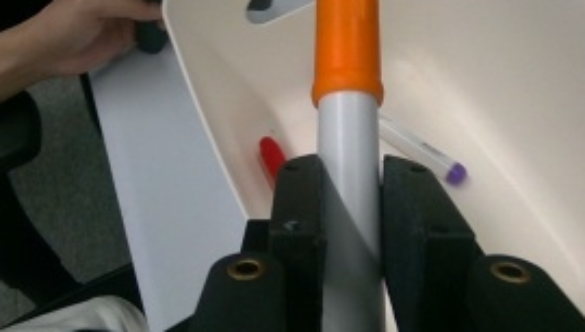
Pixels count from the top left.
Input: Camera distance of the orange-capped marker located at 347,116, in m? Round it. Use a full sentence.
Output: The camera sees the orange-capped marker located at 347,116 at a depth of 0.11 m.
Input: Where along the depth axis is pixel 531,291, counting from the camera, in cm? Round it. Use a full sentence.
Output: The depth of pixel 531,291 is 6 cm.
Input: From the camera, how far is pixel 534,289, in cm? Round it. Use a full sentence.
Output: The camera is separated from pixel 534,289 by 6 cm.
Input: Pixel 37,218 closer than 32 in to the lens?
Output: no
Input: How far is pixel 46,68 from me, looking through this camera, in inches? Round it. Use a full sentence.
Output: From where the picture was taken, pixel 46,68 is about 16 in away.
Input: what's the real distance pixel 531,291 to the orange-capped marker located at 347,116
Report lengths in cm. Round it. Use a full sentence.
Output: Between pixel 531,291 and the orange-capped marker located at 347,116, the distance is 6 cm.
